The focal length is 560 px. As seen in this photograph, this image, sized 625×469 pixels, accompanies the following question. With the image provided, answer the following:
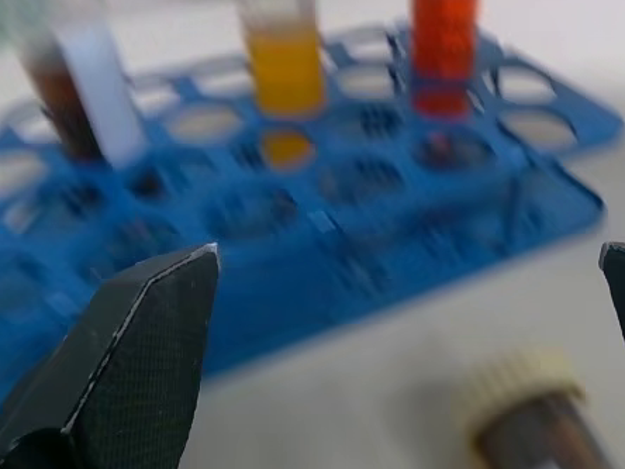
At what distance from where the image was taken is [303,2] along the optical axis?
19.0cm

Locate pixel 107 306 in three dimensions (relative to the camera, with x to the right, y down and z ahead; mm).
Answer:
(-26, 9, 73)

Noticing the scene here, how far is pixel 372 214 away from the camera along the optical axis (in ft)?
0.537

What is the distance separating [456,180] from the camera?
0.171 meters

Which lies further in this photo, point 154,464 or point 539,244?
point 539,244

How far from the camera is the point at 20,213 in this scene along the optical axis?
0.185m

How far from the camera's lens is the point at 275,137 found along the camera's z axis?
20.5 cm

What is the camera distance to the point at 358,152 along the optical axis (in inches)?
7.40

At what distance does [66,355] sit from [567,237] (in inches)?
7.49

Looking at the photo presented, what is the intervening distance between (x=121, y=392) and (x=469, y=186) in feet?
0.428

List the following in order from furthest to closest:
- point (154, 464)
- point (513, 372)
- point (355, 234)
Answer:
point (355, 234) > point (513, 372) > point (154, 464)

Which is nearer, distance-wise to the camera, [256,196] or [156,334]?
[156,334]

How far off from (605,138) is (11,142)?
21.5cm

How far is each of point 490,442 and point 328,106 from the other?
137mm

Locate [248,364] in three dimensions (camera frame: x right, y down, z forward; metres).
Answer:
(-0.020, 0.041, 0.181)

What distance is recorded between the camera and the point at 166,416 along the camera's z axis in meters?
0.079

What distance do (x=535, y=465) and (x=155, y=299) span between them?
0.092 m

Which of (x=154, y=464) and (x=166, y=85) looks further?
(x=166, y=85)

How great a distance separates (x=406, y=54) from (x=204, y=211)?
13.2 cm

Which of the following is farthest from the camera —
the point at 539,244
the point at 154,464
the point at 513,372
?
the point at 539,244

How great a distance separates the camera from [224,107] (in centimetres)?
22.5

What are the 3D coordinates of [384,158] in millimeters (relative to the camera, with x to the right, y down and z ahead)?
(24, -25, 183)

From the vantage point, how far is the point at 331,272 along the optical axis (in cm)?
17.4
